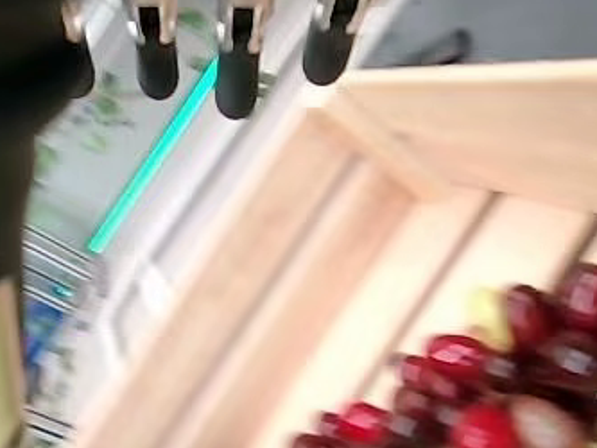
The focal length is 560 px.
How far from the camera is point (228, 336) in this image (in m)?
0.39

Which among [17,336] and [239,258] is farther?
[239,258]

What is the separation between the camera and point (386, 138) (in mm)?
381

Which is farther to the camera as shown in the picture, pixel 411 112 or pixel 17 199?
pixel 411 112

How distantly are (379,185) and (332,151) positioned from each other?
0.04 metres

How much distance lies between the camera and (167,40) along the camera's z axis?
164mm

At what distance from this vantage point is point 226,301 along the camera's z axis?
1.241 ft

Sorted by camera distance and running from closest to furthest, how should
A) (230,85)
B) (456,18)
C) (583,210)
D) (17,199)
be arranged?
(17,199), (230,85), (583,210), (456,18)

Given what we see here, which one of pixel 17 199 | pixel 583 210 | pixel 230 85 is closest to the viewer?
pixel 17 199

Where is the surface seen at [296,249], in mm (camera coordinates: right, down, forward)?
(-2, 18, 392)

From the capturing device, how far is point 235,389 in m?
0.40

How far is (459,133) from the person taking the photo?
1.057 feet

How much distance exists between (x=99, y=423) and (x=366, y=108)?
0.862ft

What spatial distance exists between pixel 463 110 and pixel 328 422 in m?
0.17

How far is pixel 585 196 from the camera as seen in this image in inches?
11.99

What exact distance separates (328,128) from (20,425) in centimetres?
32.0

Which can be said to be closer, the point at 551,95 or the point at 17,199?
the point at 17,199

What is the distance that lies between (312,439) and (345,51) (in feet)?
0.72

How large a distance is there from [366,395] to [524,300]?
0.432 feet

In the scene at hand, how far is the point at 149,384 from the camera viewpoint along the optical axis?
14.33 inches

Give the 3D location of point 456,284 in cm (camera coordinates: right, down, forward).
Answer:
(8.8, 3.5, 36.0)

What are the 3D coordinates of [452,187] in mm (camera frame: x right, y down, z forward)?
(96, -24, 402)

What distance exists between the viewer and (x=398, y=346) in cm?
36.7
